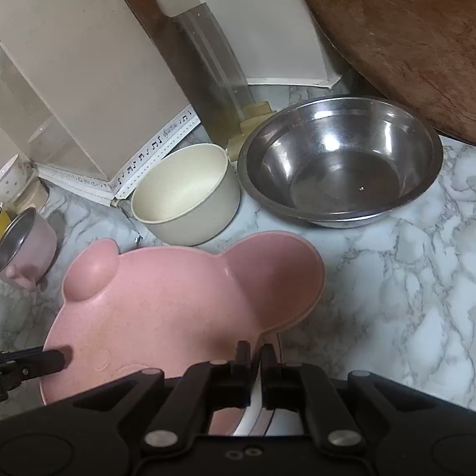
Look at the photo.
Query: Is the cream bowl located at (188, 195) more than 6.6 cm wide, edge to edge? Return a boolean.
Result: True
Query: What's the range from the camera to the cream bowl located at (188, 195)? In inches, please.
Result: About 13.8 in
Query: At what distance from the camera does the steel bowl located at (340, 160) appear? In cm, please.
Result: About 30.9 cm
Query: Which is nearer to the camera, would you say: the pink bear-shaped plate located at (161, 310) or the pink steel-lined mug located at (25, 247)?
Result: The pink bear-shaped plate
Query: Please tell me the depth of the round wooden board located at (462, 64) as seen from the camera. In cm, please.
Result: About 19.2 cm
